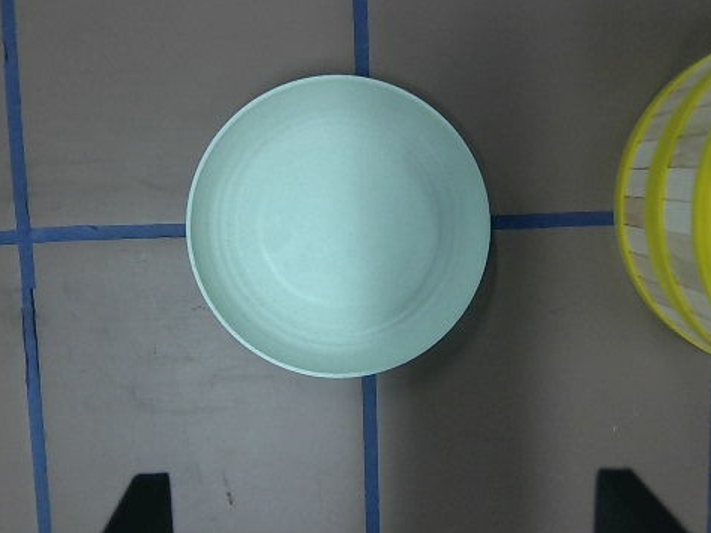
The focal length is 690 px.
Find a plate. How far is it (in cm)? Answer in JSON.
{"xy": [339, 222], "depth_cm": 48.0}
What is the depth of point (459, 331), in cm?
48.6
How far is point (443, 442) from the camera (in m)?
0.494
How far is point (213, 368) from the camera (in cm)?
49.7
